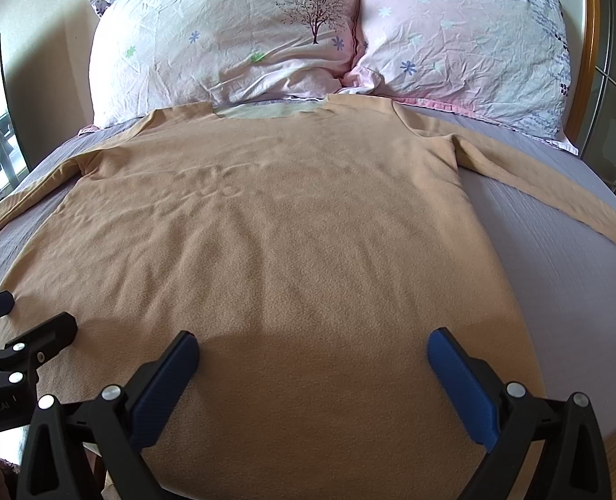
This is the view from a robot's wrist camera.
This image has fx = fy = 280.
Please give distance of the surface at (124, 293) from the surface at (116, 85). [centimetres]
The distance is about 45.5 cm.
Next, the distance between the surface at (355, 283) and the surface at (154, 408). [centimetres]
The distance is about 10.5 cm.
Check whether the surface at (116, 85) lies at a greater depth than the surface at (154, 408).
Yes.
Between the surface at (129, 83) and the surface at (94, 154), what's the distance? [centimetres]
About 20.5 cm.
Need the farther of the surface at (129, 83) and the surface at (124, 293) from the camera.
Farther: the surface at (129, 83)
